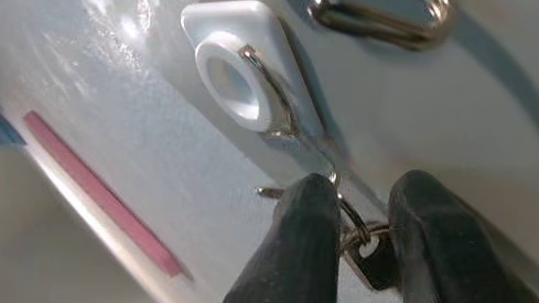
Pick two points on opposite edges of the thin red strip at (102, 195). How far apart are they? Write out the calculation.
Physical span ≈ 28.0 cm
Edges: (26, 116), (178, 274)
Span in pixels = √((178 − 26)² + (274 − 116)²) = 219 px
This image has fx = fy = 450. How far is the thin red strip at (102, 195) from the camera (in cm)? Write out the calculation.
Depth = focal length × physical span / span in pixels = 450 × 28.0 / 219 = 57.5 cm
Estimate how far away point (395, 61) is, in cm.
8.8
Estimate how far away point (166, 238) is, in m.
0.469
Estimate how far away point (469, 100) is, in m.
0.082
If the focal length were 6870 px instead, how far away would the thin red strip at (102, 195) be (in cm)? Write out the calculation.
Depth = focal length × physical span / span in pixels = 6870 × 28.0 / 219 = 878.4 cm
